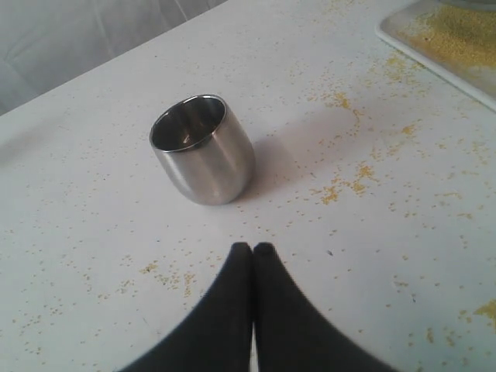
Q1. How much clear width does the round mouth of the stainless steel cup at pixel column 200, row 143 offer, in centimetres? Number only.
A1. 6

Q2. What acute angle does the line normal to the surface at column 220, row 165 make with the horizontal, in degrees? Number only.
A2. 2

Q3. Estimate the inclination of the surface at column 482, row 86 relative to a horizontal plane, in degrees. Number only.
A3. 6

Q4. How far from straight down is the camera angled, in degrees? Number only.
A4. 47

